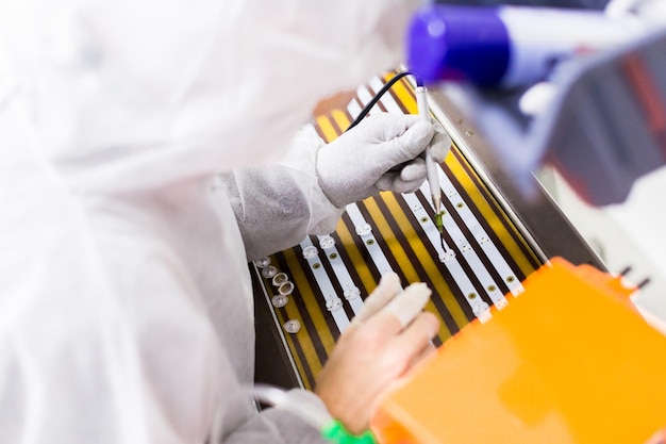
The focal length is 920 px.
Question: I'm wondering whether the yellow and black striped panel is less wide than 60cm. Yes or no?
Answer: yes

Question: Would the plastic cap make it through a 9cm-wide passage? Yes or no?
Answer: yes

